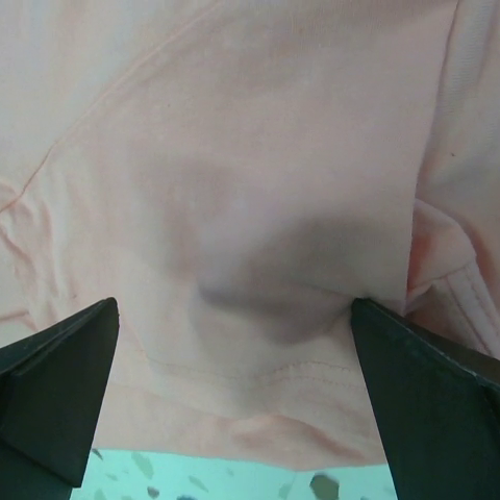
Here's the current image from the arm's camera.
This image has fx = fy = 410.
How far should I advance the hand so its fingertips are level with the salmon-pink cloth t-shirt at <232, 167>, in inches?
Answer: 1.5 in
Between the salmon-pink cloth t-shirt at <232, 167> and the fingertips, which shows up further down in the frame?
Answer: The fingertips
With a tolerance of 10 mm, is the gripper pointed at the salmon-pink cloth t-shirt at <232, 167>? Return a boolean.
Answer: False
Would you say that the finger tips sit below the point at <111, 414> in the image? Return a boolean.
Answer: False
